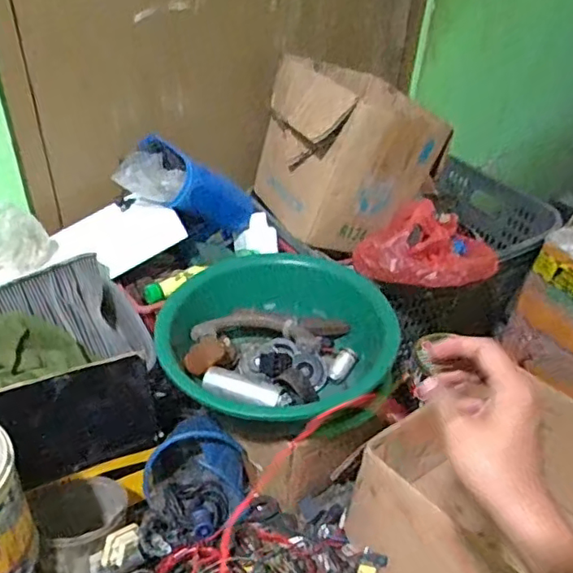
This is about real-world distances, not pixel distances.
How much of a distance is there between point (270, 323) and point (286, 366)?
10.9cm

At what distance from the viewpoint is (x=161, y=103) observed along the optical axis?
1103 millimetres

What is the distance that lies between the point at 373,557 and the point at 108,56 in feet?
2.992

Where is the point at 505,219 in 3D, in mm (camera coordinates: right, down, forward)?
(478, -130, 1330)

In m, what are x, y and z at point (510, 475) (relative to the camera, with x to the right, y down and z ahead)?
(0.145, 0.126, 0.365)

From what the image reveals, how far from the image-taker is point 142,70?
3.481 ft

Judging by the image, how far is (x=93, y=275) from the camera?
896 mm

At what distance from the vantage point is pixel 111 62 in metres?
1.028

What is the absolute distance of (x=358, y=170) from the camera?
3.385 ft

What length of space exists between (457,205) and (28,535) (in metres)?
1.150

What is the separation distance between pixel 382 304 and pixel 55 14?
67.1 cm

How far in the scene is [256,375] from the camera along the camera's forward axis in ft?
2.974

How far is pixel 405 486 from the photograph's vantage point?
0.781 m

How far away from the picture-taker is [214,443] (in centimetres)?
92.9

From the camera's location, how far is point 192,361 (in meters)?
0.907

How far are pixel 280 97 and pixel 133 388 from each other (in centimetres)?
60.3

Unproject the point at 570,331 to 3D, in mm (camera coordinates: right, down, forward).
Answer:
(548, 99, 1144)
